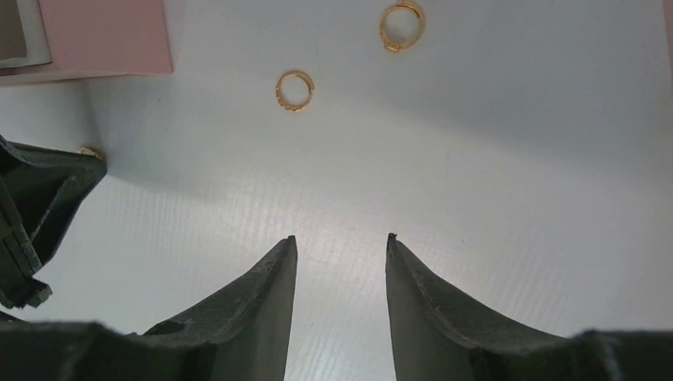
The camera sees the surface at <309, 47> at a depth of 221 millimeters.
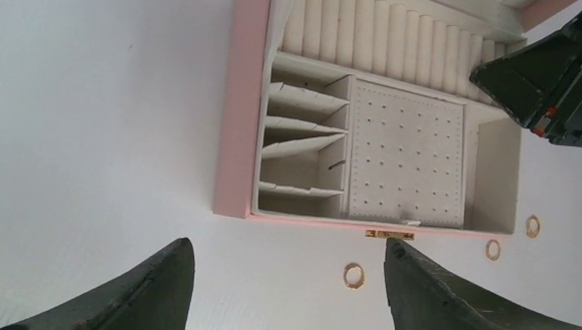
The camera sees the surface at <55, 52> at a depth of 289 millimeters.
